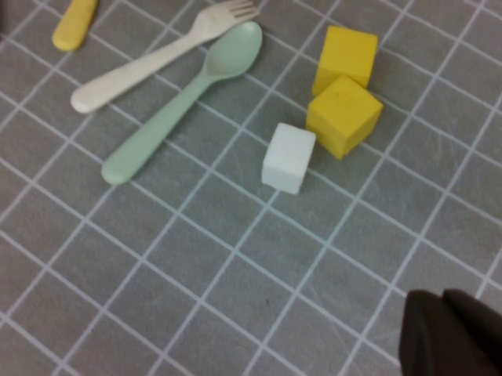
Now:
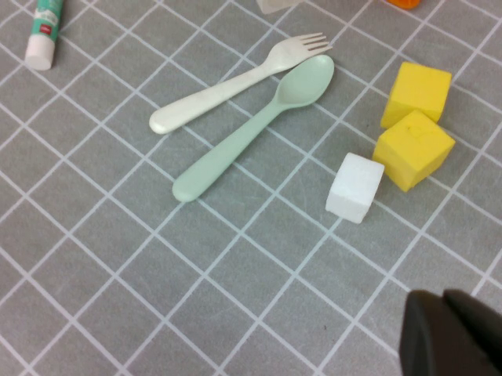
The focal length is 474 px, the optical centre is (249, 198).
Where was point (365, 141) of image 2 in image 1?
[298, 110]
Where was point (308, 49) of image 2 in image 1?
[235, 16]
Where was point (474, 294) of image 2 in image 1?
[408, 255]
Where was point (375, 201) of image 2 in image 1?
[310, 171]
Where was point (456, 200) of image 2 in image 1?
[388, 164]
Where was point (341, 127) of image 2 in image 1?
[273, 97]
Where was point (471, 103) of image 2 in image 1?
[400, 66]
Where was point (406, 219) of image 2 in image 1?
[342, 187]
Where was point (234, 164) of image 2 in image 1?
[165, 141]
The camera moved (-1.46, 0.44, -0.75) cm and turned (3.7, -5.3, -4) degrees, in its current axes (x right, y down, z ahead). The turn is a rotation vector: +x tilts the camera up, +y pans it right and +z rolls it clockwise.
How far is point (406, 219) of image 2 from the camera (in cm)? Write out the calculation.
Match in image 1: (342, 187)
Lens distortion: small
Without the rotation = (342, 187) rotated by (-3.7, 5.3, 4) degrees = (388, 226)
Disparity in x = 388 − 406 = -18 px
Pixels from centre = 388 − 249 = 139 px
Depth = (focal length × move right − pixels from centre × move ahead) / disparity = (474 × (-1.46) − 139 × (-0.75)) / (-18) = (-692.04 − (-104.25)) / (-18) = -587.79 / (-18) = 32.7 cm
